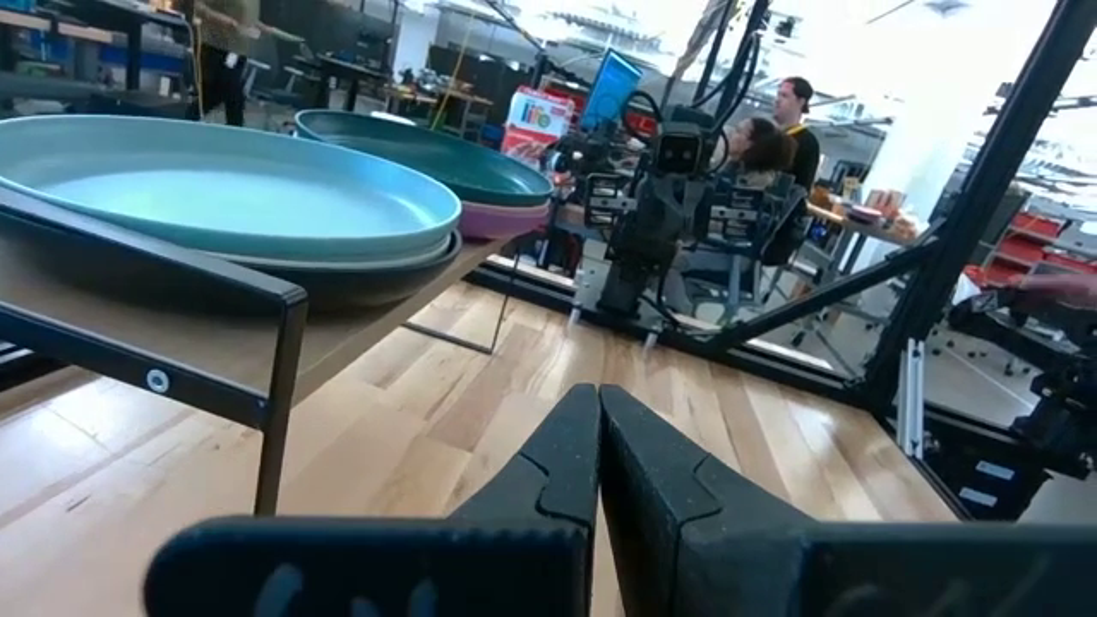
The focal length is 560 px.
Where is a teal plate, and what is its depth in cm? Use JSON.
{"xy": [497, 177], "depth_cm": 50.0}
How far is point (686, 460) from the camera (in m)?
0.073
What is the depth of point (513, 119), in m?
2.224
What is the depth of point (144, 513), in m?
0.294
